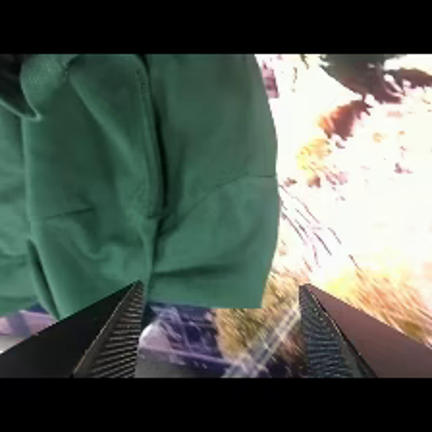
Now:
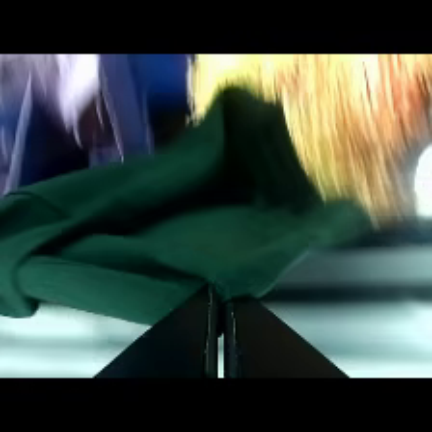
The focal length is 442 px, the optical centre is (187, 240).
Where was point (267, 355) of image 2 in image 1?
on the gripper
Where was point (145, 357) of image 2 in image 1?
on the gripper
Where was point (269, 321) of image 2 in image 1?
on the gripper
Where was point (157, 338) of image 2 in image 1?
on the gripper
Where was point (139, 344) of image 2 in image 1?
on the gripper
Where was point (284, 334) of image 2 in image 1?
on the gripper
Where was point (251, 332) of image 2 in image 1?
on the gripper
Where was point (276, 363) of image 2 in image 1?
on the gripper
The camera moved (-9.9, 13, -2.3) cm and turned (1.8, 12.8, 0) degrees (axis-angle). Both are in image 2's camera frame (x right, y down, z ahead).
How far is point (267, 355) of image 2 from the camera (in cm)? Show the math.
Same point in image 1: it moves with the camera, so can't triangulate
Depth ≈ 11.4 cm
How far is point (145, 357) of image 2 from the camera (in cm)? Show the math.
Same point in image 1: it moves with the camera, so can't triangulate
Depth ≈ 11.0 cm
